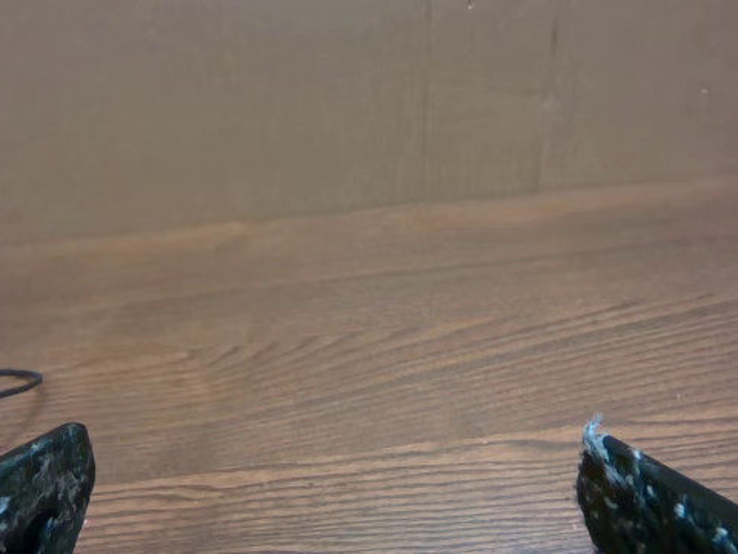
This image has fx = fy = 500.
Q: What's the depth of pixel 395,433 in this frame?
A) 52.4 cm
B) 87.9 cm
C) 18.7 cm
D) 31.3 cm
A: D)
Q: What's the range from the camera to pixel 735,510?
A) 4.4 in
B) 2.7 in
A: B)
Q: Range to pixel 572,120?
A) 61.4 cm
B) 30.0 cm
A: A)
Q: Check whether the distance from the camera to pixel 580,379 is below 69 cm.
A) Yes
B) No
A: A)
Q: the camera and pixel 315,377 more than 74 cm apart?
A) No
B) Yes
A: A)
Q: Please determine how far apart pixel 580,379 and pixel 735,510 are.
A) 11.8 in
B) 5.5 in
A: A)
